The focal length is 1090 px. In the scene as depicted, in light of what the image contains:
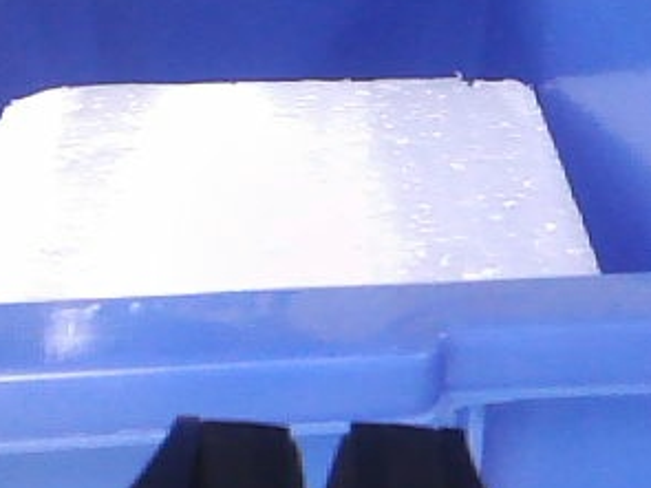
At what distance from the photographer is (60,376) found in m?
0.17

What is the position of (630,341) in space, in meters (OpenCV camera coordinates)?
(0.050, 0.016, 0.182)

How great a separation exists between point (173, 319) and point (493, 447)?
66 mm

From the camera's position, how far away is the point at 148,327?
179 millimetres

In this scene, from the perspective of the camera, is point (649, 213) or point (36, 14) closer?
point (649, 213)

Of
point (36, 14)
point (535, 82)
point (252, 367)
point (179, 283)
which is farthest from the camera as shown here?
point (36, 14)

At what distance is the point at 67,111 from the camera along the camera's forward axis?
0.50m

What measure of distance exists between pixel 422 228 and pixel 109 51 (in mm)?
305

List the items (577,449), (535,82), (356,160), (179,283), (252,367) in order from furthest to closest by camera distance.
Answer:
(535,82)
(356,160)
(179,283)
(577,449)
(252,367)

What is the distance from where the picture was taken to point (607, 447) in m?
0.21

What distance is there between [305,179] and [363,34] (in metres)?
0.22

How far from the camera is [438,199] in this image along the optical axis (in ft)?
1.34

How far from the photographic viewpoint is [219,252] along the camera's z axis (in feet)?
1.24

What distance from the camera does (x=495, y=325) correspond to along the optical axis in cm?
18.0

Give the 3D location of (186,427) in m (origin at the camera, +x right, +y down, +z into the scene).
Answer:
(-0.015, 0.019, 0.115)

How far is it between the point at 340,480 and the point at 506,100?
0.41 m

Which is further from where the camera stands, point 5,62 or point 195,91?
point 5,62

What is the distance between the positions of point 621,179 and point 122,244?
18.0 cm

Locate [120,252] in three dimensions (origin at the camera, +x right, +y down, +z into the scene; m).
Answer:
(-0.072, 0.003, 0.378)

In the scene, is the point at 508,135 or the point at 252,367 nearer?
the point at 252,367

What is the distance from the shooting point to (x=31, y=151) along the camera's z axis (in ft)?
1.52

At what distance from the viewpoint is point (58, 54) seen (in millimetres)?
629

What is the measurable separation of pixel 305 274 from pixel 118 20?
0.31m
